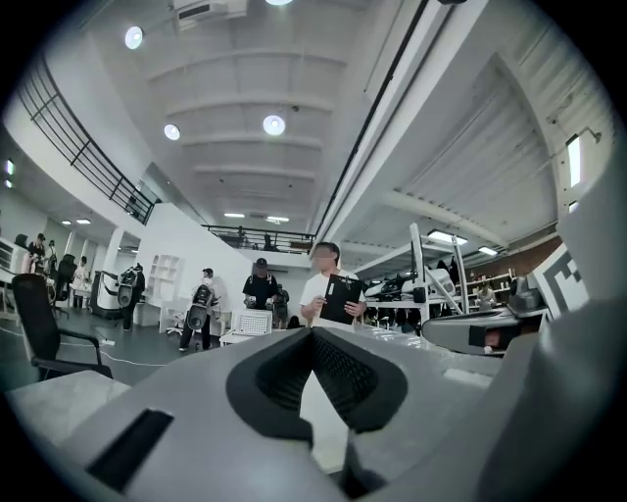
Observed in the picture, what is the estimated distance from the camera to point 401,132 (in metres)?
0.890

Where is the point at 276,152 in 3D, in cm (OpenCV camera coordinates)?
(-109.4, -312.1, 406.6)

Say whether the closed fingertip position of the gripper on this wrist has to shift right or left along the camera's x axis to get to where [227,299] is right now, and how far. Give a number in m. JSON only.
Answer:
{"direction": "left", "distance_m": 1.896}

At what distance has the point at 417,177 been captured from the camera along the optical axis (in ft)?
5.156

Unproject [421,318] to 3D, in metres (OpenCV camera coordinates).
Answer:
(0.721, 0.436, 0.790)

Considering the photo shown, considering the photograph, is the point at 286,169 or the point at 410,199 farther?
the point at 286,169

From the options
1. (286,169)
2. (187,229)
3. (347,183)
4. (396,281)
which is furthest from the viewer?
(286,169)

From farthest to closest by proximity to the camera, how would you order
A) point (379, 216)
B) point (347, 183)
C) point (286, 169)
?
point (286, 169), point (379, 216), point (347, 183)

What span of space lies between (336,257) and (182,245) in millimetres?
3954

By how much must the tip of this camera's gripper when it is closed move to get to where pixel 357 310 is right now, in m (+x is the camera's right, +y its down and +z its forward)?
(0.294, 0.337, 0.813)

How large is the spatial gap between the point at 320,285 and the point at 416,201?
6.438 ft

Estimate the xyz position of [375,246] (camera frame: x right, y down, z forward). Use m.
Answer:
(1.657, -0.135, 3.645)

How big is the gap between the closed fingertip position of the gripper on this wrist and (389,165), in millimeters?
1579

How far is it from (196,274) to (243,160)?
385.2 cm

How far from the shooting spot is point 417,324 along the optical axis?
1.413 meters

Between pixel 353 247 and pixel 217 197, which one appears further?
pixel 217 197

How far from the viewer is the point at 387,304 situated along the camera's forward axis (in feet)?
3.881

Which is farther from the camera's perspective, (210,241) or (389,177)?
(210,241)

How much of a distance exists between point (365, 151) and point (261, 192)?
17.221 feet

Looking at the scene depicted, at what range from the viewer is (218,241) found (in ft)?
11.281

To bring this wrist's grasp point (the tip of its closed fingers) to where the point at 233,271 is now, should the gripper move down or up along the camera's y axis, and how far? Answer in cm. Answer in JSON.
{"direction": "down", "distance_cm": 41.0}

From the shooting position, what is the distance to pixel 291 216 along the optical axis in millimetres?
6373

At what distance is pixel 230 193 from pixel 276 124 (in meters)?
3.804

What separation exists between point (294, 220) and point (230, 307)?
446.8 centimetres

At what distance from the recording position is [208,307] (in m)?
2.295

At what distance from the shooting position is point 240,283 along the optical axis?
325.0cm

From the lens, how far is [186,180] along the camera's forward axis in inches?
163.30
